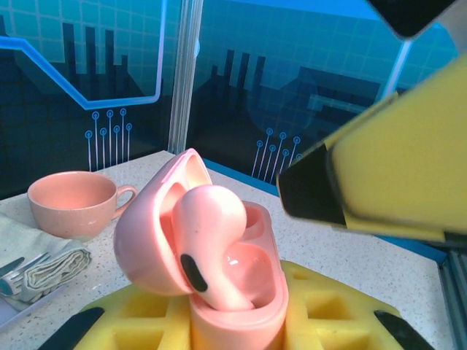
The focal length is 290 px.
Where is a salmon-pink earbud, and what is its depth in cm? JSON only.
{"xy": [208, 215], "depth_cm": 5.1}
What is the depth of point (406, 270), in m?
0.508
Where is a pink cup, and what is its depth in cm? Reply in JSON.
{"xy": [83, 211], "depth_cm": 38.0}
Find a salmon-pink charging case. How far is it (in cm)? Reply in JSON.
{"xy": [143, 238], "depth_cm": 5.0}
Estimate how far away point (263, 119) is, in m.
0.723
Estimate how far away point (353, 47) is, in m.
0.584
